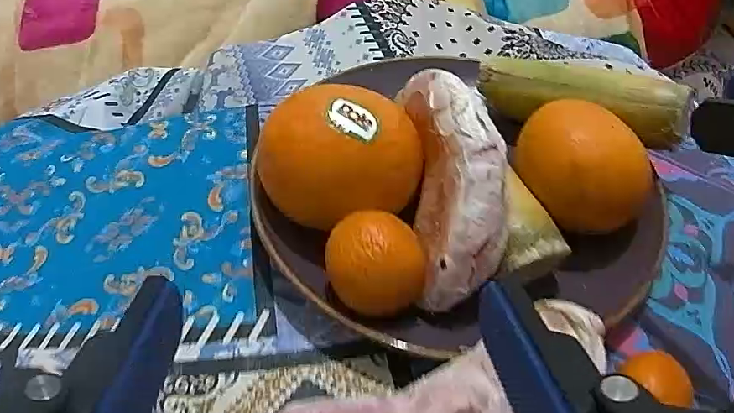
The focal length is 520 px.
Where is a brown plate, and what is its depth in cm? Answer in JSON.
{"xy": [608, 274], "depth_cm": 18.7}
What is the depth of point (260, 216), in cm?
20.7
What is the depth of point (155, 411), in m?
0.161
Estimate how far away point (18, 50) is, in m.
0.446
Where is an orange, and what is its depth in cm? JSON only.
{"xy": [338, 149], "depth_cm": 18.2}
